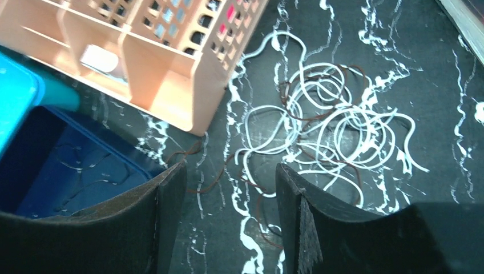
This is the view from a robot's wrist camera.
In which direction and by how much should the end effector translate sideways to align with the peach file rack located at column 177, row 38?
0.070 m left
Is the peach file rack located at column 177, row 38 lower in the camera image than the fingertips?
no
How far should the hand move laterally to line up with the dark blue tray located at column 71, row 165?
0.217 m left
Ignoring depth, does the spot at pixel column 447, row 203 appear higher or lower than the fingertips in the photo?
lower
